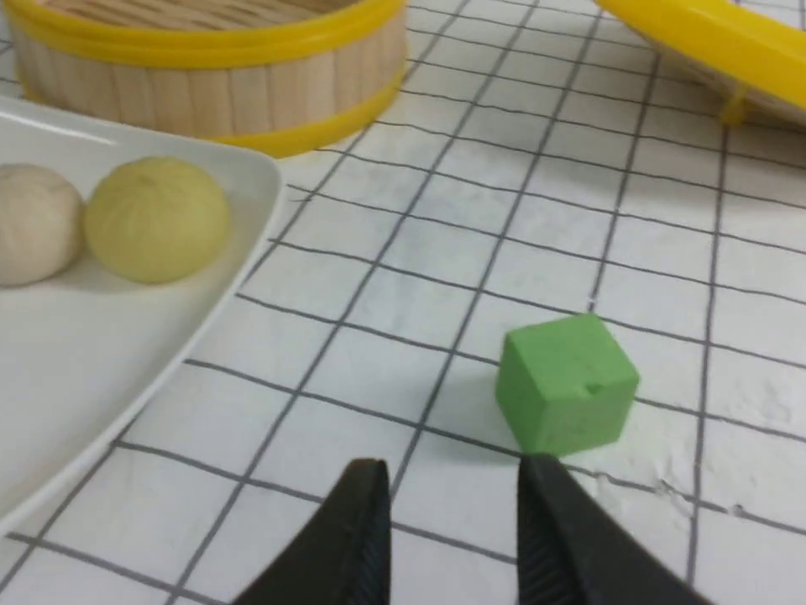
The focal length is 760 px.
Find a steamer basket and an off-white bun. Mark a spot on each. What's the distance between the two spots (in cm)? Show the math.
Steamer basket: at (261, 74), depth ≈ 36.5 cm
Off-white bun: at (12, 217), depth ≈ 29.1 cm
Difference in the image plane ≈ 11.1 cm
Depth difference = 36.5 - 29.1 = 7.4 cm
Distance = √(difference in the image plane² + depth difference²) = √(11.1² + 7.4²) = 13.3 cm
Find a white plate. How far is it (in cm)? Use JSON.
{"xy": [15, 372], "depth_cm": 27.7}
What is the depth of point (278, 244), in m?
0.346
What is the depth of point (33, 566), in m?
0.227
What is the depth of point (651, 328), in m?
0.315
